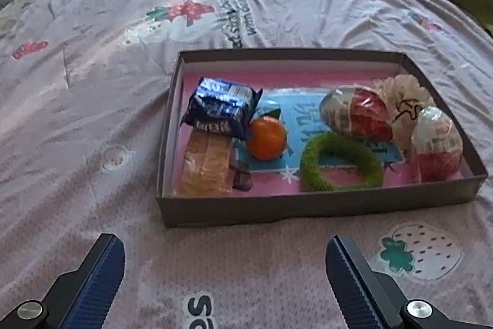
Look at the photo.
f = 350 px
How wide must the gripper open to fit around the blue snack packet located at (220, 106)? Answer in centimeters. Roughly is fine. 6 centimeters
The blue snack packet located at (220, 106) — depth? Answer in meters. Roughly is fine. 0.30 meters
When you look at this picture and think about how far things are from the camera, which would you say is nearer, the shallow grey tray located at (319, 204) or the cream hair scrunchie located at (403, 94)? the shallow grey tray
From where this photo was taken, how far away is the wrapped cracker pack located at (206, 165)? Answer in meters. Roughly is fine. 0.29 meters
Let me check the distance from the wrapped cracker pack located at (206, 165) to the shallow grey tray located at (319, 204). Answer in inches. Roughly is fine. 4 inches
